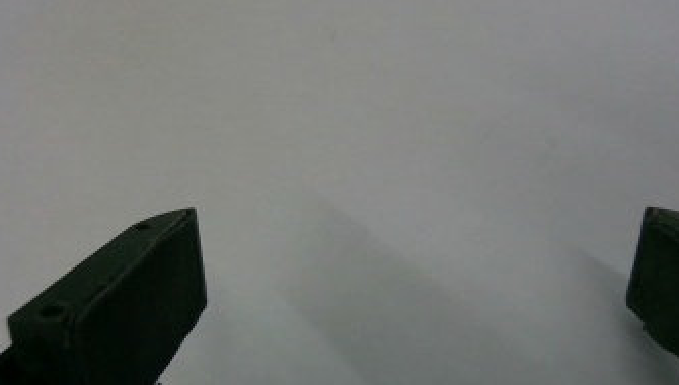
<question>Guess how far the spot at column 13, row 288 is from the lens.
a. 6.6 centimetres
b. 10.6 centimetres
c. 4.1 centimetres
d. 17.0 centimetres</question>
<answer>d</answer>
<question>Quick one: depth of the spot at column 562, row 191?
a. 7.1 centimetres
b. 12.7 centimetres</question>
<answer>b</answer>
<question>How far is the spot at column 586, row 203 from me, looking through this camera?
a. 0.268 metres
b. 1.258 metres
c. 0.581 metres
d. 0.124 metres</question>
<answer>d</answer>
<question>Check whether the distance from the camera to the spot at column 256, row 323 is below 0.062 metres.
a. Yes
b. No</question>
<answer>b</answer>
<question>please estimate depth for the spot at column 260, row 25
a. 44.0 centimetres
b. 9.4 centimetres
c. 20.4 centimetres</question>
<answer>c</answer>
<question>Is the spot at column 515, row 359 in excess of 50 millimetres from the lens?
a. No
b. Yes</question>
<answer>b</answer>
